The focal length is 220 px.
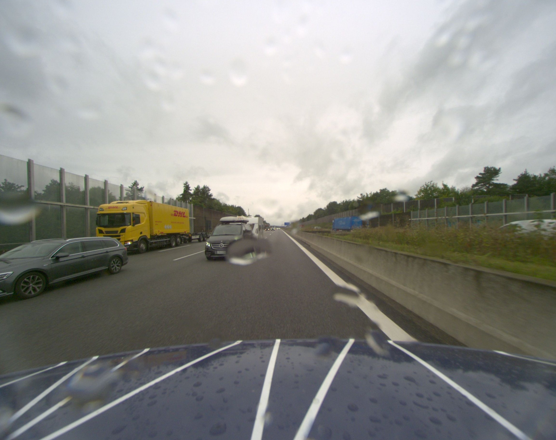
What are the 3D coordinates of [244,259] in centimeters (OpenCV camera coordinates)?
(-171, 203, 1103)

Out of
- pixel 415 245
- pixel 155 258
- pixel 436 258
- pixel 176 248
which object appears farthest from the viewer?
pixel 176 248

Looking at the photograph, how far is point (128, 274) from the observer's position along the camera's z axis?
28.0 ft

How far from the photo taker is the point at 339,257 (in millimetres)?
8424

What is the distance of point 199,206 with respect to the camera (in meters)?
42.9

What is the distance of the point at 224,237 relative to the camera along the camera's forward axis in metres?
11.2

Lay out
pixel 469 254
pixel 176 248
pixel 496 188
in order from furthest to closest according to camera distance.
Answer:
pixel 496 188 > pixel 176 248 > pixel 469 254

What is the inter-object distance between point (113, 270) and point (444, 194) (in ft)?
251

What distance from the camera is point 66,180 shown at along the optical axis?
16574 mm

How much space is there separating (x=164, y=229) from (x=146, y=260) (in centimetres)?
689

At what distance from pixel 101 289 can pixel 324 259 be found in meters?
8.74

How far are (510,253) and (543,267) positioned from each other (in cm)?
59

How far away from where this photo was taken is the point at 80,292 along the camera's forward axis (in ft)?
20.7

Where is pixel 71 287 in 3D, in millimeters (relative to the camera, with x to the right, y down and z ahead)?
(-6628, 2184, 6932)

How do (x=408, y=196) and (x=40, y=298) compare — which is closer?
(x=40, y=298)

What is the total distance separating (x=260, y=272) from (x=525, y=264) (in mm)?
6722

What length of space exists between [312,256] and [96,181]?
1978 cm

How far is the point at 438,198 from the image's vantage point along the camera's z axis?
6212 centimetres

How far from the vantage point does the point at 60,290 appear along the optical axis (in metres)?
6.66

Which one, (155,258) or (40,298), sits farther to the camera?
(155,258)

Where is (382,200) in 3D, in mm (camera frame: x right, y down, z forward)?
(36083, -6491, 75980)

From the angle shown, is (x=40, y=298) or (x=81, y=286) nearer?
(x=40, y=298)

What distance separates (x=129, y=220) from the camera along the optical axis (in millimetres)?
16976
